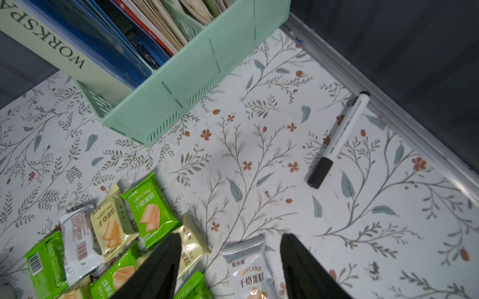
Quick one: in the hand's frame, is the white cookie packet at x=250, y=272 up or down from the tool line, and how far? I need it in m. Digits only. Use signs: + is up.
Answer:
-0.131
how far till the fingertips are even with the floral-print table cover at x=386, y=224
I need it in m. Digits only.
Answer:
0.076
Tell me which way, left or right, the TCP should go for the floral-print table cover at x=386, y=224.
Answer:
right
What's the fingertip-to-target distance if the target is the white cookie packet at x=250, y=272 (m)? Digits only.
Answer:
0.144
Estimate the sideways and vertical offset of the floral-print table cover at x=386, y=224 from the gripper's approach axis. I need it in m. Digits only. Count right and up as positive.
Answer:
0.179, -0.076
